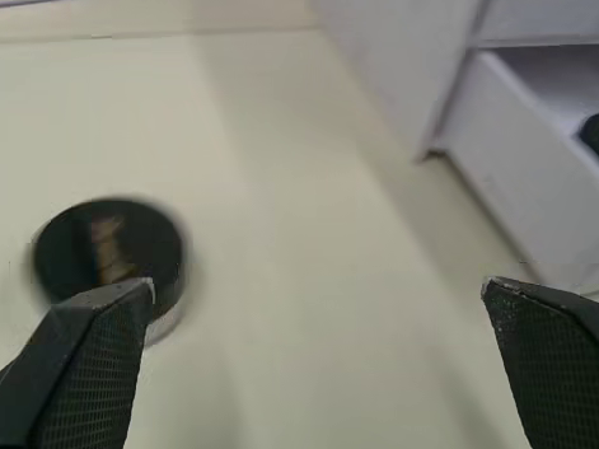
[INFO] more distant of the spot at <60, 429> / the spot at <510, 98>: the spot at <510, 98>
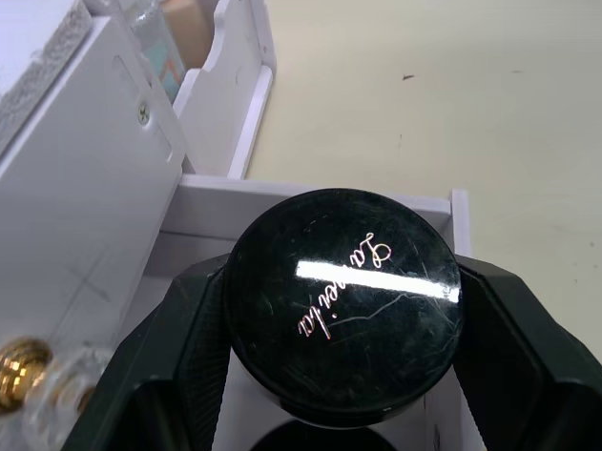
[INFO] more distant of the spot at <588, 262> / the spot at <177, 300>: the spot at <588, 262>
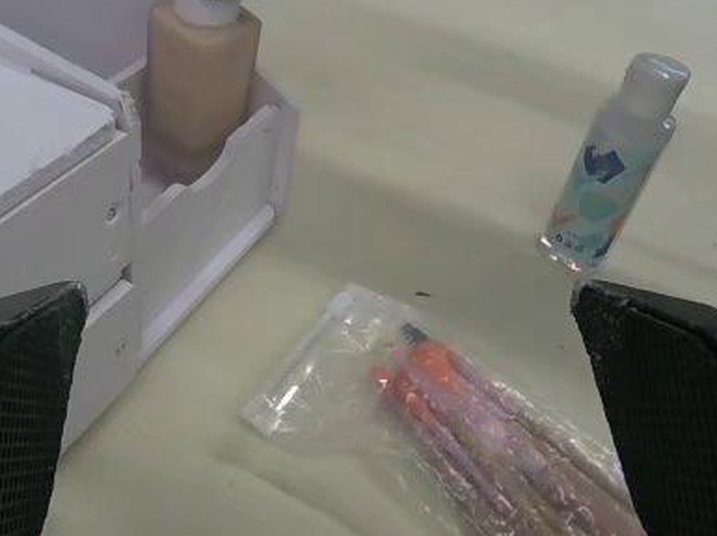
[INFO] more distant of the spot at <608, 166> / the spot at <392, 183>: the spot at <392, 183>
